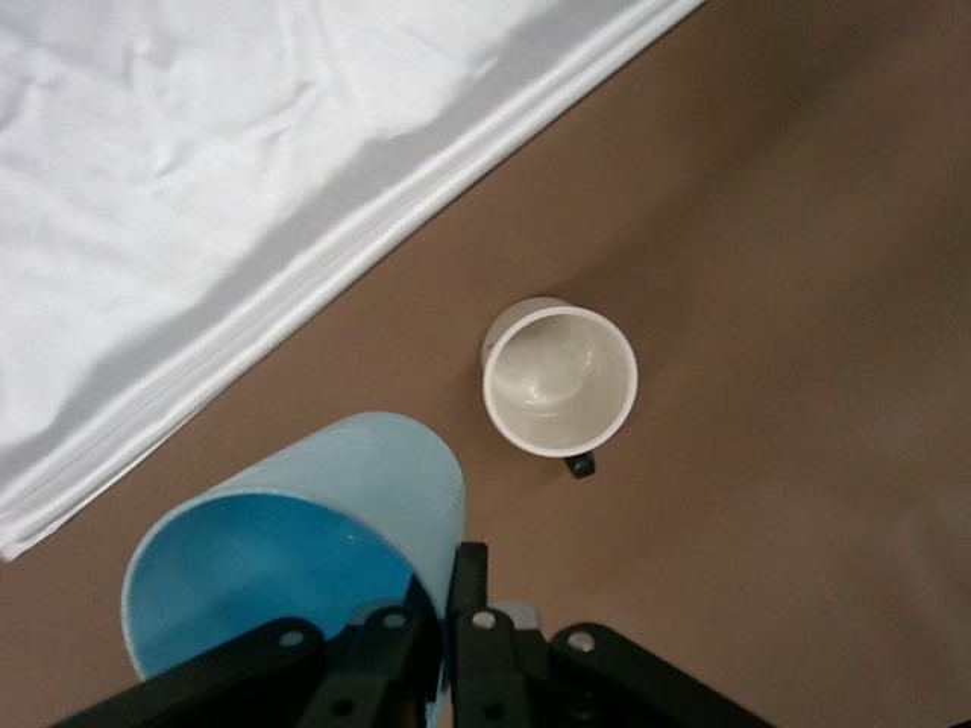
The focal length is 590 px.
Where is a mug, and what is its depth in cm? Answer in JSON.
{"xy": [559, 379], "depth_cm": 44.5}
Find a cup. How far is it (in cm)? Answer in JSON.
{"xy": [304, 552], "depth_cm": 19.3}
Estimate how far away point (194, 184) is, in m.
0.39
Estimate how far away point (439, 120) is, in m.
0.39
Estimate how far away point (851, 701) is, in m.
0.54
